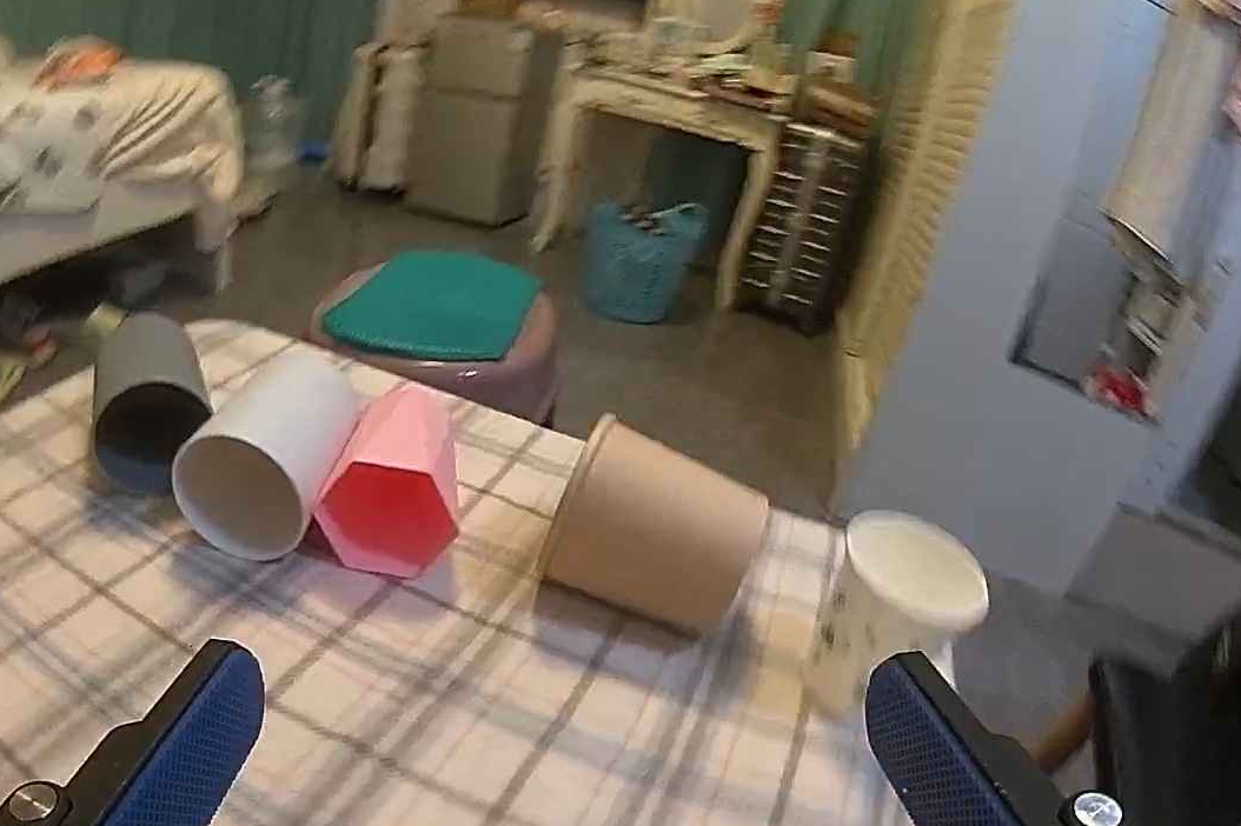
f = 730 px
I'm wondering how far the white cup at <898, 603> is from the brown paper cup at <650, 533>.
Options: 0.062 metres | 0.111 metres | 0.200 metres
0.111 metres

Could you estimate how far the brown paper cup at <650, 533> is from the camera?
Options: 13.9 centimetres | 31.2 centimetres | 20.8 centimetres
31.2 centimetres

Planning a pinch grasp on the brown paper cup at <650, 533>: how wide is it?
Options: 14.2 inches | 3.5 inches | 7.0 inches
3.5 inches

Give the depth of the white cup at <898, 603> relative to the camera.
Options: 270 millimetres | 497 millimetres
270 millimetres

